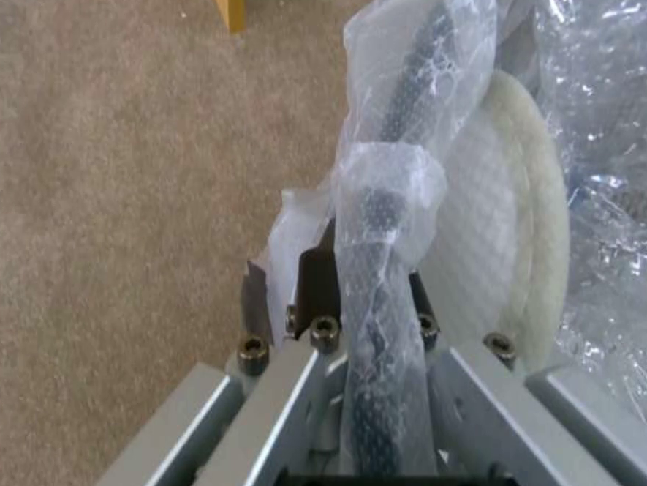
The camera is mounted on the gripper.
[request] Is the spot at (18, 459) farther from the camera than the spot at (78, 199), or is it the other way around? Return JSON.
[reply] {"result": "spot at (78, 199)"}
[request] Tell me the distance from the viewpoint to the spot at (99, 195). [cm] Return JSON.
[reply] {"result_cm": 40.4}
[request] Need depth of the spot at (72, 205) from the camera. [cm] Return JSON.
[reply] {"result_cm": 39.5}
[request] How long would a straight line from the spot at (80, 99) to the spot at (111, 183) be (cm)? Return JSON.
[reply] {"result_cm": 10.7}
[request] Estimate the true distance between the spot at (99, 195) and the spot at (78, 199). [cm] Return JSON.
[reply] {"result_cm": 2.2}
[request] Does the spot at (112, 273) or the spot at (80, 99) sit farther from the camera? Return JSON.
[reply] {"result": "spot at (80, 99)"}
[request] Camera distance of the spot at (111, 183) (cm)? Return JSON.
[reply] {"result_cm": 41.2}
